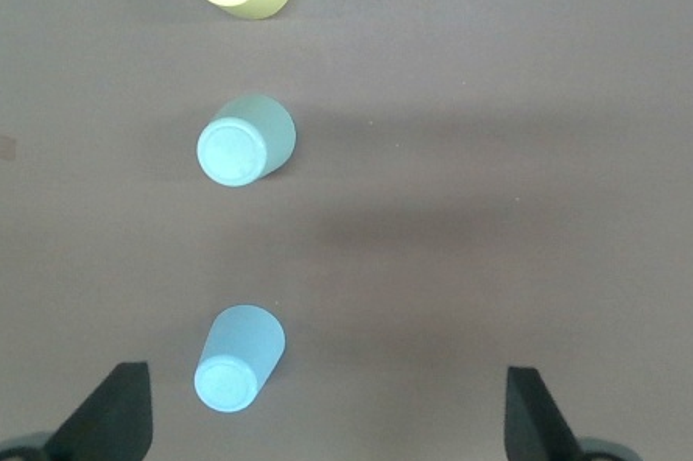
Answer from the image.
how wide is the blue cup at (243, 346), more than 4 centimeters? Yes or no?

Yes

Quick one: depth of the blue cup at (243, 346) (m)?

It's about 0.537 meters away.

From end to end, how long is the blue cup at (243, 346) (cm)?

It's about 10.1 centimeters long.

